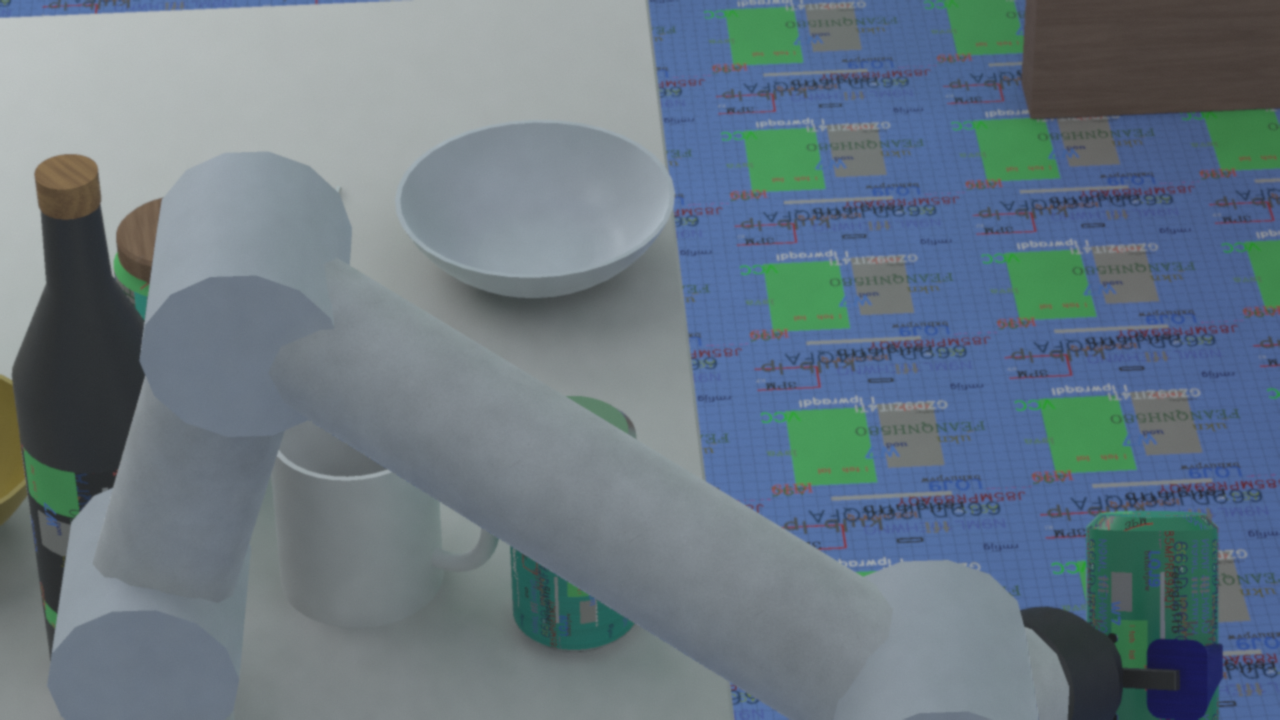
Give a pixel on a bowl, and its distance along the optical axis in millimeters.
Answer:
[535, 206], 2346 millimeters

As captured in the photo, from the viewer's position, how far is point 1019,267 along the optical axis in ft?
12.39

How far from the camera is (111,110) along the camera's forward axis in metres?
2.45

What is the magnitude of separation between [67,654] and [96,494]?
160mm

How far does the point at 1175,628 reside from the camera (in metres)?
1.82

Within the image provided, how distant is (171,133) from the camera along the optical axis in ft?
7.96

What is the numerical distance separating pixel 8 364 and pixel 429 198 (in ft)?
0.88

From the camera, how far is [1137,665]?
5.984 ft

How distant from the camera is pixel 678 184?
389.8 cm

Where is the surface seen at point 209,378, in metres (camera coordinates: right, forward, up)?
(-0.184, 1.684, -0.008)

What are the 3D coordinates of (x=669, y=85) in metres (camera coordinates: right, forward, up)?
(0.030, 4.043, 0.282)

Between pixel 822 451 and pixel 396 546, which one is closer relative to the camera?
pixel 396 546

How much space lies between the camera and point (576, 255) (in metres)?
2.31

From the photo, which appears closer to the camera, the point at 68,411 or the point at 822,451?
the point at 68,411

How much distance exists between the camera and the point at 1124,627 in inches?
71.90

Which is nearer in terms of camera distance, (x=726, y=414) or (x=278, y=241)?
(x=278, y=241)

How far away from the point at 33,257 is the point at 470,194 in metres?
0.26

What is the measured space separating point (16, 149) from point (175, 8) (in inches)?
70.26
